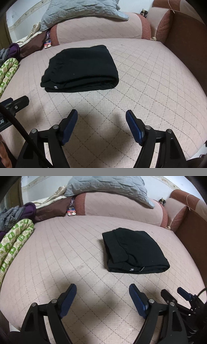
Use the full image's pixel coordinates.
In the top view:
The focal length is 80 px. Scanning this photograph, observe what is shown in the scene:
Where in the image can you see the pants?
(81, 67)

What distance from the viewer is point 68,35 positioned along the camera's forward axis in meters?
0.47

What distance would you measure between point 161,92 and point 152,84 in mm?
32

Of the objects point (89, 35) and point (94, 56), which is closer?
point (94, 56)

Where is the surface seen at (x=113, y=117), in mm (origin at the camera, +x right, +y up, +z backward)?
(19, -65, -148)

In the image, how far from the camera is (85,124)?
0.14m

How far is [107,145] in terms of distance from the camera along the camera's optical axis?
0.363ft

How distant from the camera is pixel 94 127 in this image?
136 mm

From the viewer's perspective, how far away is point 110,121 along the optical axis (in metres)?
0.14

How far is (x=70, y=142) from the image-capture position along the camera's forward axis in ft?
0.37

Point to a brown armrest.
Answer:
(189, 43)

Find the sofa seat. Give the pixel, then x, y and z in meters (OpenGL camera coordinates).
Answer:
(149,76), at (0.137, 0.023, -0.218)

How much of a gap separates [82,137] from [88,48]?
244mm

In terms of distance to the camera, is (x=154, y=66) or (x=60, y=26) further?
(x=60, y=26)

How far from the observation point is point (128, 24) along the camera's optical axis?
0.44m

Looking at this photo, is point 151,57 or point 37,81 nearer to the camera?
point 37,81

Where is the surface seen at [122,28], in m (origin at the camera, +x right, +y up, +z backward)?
(0.129, 0.382, -0.458)

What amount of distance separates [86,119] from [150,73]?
0.742 feet

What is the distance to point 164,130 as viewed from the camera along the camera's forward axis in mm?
111

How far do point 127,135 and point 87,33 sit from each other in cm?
58.9
